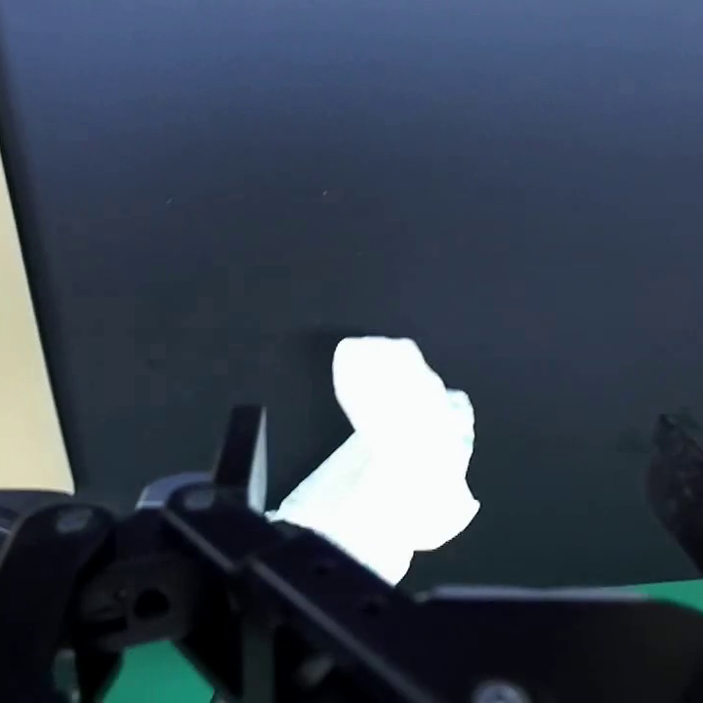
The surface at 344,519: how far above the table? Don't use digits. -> six inches
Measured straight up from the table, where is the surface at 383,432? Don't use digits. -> five inches
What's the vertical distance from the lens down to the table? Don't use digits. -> twenty-one inches
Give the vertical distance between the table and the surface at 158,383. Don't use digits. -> zero inches
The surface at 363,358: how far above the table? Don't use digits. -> three inches
